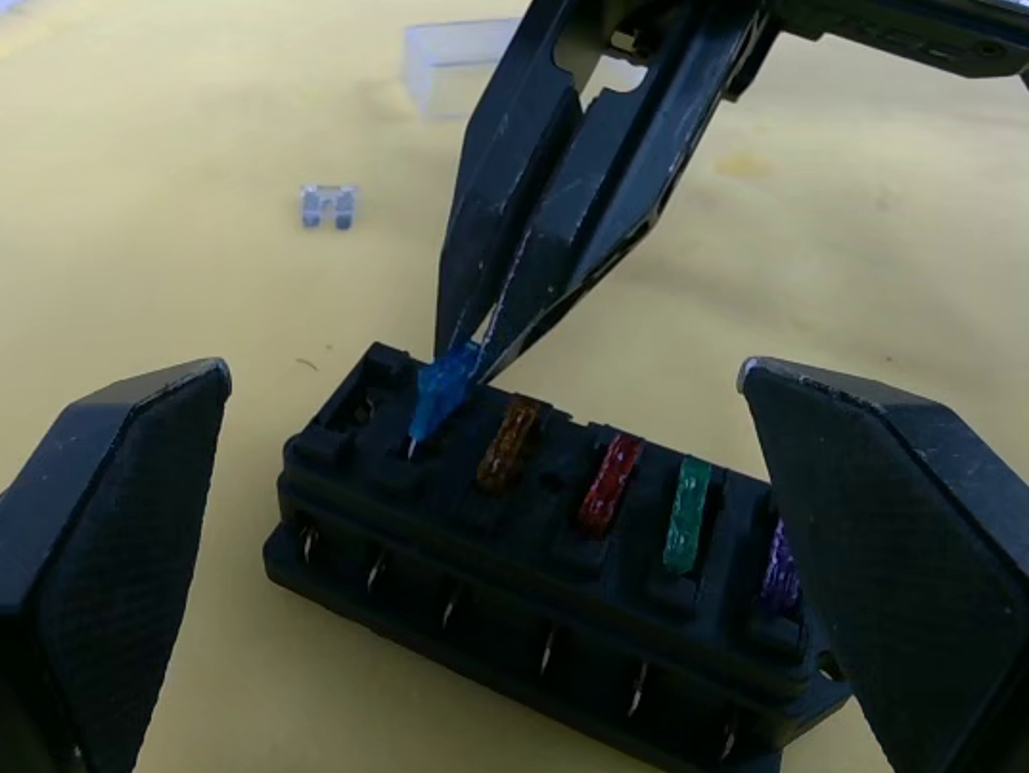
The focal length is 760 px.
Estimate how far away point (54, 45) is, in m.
0.339
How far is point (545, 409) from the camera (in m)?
0.137
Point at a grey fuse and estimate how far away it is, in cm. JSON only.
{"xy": [328, 211], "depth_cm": 23.9}
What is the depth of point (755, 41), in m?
0.136
